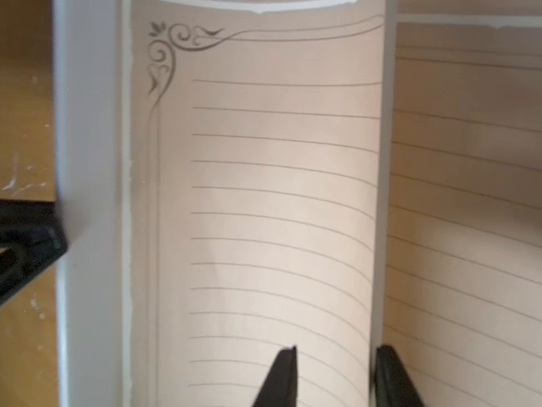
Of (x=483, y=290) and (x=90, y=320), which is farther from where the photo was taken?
(x=90, y=320)

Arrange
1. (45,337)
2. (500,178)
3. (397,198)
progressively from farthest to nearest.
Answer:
(45,337) > (397,198) > (500,178)

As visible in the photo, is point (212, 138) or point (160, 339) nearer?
point (212, 138)

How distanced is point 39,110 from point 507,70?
0.339 metres

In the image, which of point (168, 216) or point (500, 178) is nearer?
point (500, 178)

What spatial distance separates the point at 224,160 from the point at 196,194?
0.019 meters

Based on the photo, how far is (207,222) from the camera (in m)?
0.170

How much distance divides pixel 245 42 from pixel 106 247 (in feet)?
0.328

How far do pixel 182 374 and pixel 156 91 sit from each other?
0.119 m

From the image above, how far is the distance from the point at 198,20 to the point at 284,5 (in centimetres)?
3.7

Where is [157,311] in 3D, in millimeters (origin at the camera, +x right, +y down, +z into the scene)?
(-48, 43, 180)

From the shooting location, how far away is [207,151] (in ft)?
0.537

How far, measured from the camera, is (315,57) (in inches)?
5.77

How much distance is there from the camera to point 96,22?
149 millimetres

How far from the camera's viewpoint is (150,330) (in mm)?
182

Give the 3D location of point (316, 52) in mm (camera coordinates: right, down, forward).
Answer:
(19, -58, 146)

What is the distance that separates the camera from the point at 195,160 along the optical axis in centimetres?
16.5

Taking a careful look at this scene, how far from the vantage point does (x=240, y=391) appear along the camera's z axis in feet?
0.590

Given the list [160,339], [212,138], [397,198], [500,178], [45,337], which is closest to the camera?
[500,178]

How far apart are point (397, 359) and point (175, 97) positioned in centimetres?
12.5

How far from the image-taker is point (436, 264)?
138mm

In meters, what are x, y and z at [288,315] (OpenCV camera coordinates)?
(0.010, 0.045, 0.170)

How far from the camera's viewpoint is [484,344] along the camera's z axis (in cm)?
13.2
